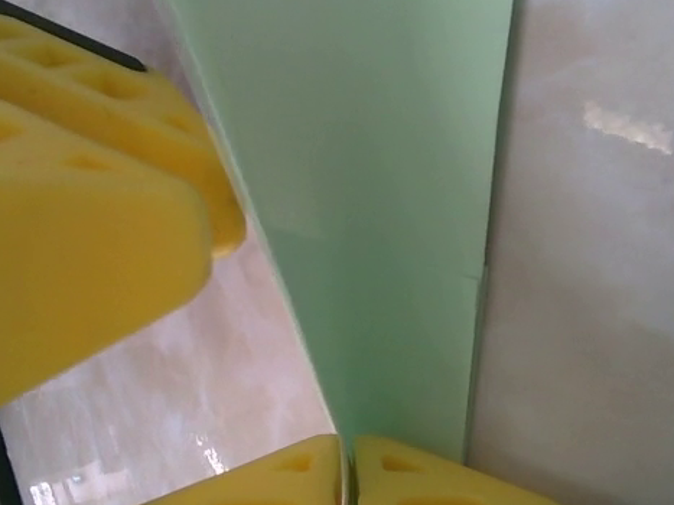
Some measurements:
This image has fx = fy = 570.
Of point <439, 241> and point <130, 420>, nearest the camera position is point <439, 241>.
